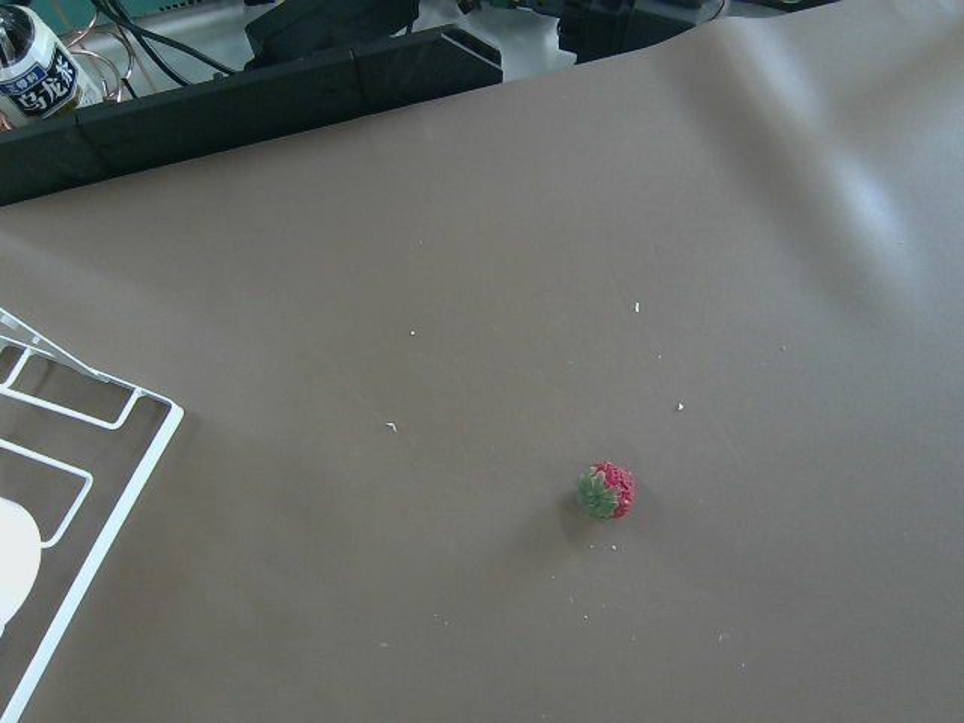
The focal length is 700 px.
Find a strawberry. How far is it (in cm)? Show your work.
Pixel: (607, 485)
Endpoints: (577, 491), (633, 491)
Size in the image = 633 − 577 = 56 px
True size ≈ 3.1 cm
Depth = focal length × true size / size in the image = 700 × 3.1 / 56 = 38.8 cm
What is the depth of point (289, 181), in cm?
49.2
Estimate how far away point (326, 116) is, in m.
0.506
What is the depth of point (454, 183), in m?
0.492
